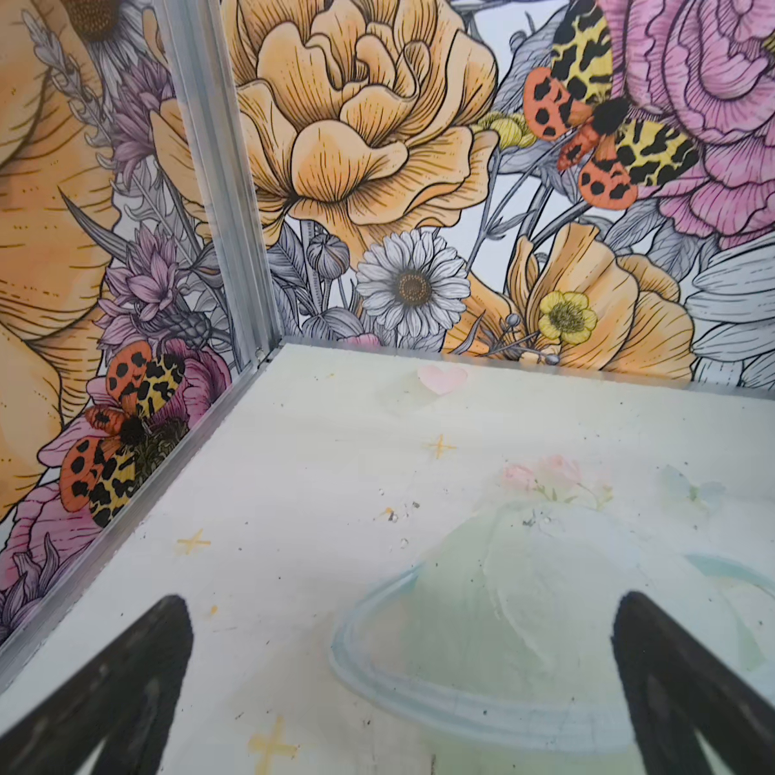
In the wrist image, what vertical offset does the faint yellow cross @ (x=263, y=746) have from the end effector's pointing axis? A rough figure will do. Use a full sentence.

The vertical component of the faint yellow cross @ (x=263, y=746)'s offset from the gripper axis, in the wrist image, is 16 cm down.

is the faint yellow cross @ (x=263, y=746) on the gripper's right side
Reply YES or NO.

NO

So how far away from us is the faint yellow cross @ (x=263, y=746) in this picture? A rough figure will do. Use a full sentence.

The z-distance from the camera to the faint yellow cross @ (x=263, y=746) is 21 cm.

